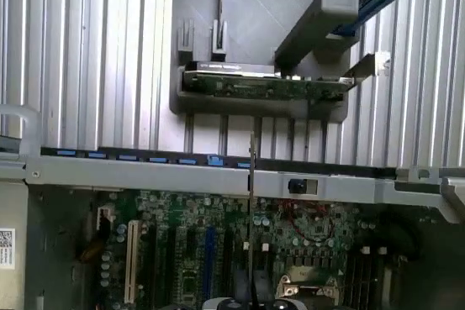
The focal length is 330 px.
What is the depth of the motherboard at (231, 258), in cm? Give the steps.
Actual span ≈ 28.2 cm
Edge pixels: (99, 260), (348, 258)
Apparent span = √((348 - 99)² + (260 - 258)²) = 249 px
Distance from the camera = focal length × actual span / apparent span = 330 × 28.2 / 249 = 37.4 cm
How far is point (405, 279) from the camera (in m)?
0.359
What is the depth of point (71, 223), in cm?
28.8
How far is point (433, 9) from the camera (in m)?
0.404
